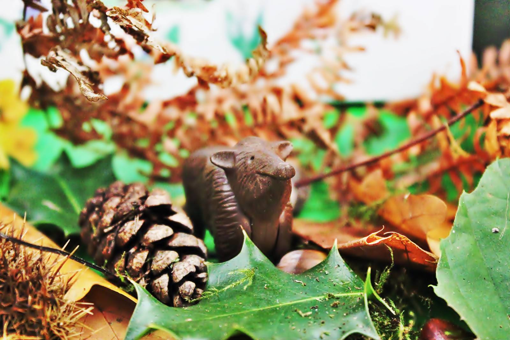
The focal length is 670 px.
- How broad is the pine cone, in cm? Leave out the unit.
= 3.0
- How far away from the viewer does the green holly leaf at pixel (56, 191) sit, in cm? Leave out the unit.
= 28.4
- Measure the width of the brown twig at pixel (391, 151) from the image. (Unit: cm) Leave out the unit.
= 0.2
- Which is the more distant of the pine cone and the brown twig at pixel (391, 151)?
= brown twig
